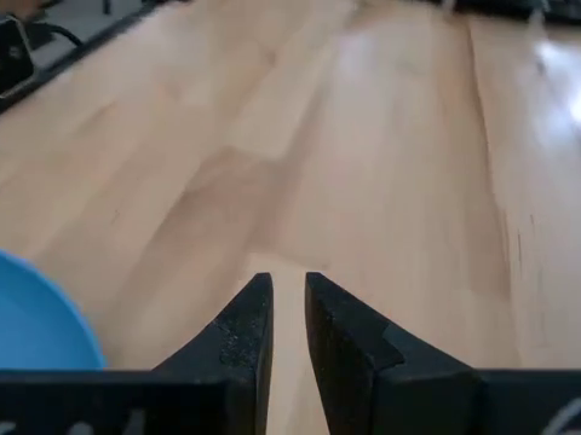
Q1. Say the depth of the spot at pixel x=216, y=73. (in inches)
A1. That's 12.9 inches.

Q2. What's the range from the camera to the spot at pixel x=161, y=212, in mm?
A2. Depth: 213 millimetres.

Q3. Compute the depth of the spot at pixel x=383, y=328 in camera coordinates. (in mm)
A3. 74 millimetres.

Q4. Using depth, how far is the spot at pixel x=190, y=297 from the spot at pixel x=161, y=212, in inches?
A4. They're about 2.3 inches apart.

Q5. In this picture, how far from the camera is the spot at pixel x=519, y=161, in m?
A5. Roughly 0.300 metres from the viewpoint.

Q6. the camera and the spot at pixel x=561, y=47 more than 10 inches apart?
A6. yes

